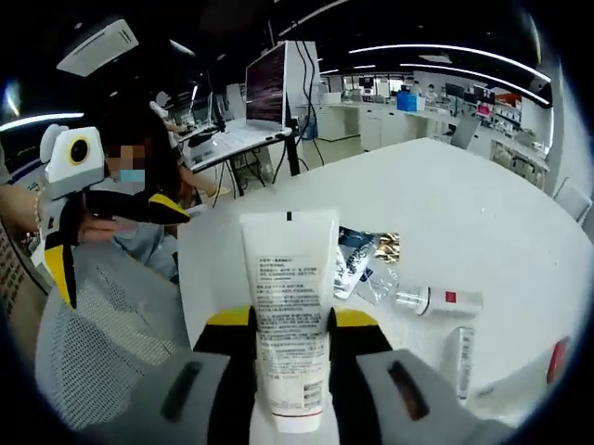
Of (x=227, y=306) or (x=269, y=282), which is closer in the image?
(x=269, y=282)

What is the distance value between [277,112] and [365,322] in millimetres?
482

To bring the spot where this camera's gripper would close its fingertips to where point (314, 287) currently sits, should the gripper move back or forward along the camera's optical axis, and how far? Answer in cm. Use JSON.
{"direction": "back", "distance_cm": 2.1}

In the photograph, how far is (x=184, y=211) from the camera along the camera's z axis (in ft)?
0.556

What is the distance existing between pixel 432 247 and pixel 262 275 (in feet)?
0.911

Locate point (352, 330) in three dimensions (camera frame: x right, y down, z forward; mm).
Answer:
(27, 52, 80)

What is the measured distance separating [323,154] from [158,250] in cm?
272.4

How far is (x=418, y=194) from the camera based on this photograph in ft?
1.234

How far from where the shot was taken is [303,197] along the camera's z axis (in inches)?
16.96

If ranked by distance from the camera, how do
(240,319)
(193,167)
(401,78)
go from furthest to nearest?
1. (401,78)
2. (193,167)
3. (240,319)

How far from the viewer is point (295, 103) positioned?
3.603 metres

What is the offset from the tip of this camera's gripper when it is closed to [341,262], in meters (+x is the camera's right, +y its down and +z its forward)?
(0.053, 0.001, 0.135)

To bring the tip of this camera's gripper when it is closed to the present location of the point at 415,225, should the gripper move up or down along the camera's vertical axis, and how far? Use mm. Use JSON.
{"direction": "up", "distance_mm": 49}

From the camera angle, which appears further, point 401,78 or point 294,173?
point 401,78

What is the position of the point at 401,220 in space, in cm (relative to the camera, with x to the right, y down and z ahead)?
(19.3, -0.3, 31.7)

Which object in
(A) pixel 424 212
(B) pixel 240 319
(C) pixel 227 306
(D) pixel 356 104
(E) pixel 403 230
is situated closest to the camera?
(B) pixel 240 319

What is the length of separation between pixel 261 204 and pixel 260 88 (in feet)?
1.228

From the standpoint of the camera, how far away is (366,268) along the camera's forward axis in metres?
0.246

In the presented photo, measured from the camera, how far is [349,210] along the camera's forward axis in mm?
364

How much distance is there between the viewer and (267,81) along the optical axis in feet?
1.430

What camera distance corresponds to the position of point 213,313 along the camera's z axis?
224mm

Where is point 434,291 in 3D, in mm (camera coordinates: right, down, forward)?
(157, 78, 167)

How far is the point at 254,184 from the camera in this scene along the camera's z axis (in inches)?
81.68

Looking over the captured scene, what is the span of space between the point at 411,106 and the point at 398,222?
2579 mm

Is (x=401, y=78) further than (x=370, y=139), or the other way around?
(x=401, y=78)

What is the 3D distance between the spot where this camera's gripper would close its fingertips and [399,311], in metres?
0.136

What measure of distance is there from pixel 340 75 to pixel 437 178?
5.858 meters
